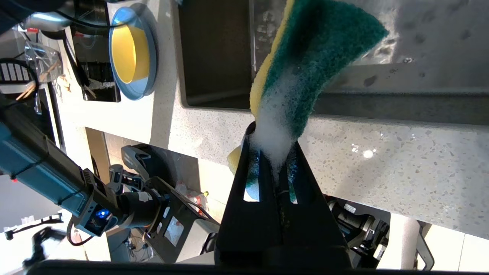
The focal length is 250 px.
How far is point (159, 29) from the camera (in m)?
0.501
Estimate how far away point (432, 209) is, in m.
0.249
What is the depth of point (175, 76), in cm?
49.8
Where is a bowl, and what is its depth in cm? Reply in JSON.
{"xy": [126, 70], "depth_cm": 55.7}
